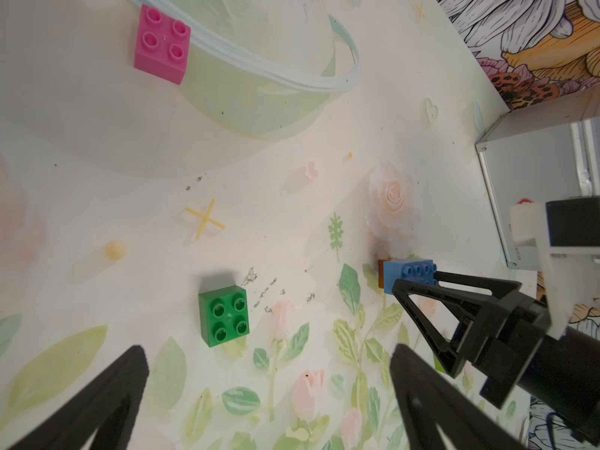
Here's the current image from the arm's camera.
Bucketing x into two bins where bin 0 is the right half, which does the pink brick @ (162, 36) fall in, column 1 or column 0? column 1
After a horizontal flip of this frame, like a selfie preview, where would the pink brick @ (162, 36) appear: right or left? right
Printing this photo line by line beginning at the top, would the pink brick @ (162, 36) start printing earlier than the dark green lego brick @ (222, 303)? yes
